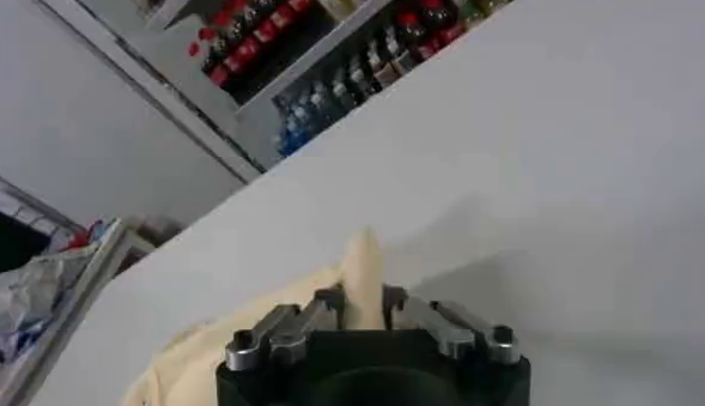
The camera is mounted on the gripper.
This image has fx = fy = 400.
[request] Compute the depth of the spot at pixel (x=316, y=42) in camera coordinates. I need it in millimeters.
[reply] 1158 millimeters
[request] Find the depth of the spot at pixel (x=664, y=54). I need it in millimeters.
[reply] 236 millimeters
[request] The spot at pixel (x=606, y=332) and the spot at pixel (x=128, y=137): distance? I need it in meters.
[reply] 2.418 meters
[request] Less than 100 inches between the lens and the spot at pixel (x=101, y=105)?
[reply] yes
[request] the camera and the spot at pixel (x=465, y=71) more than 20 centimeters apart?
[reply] yes
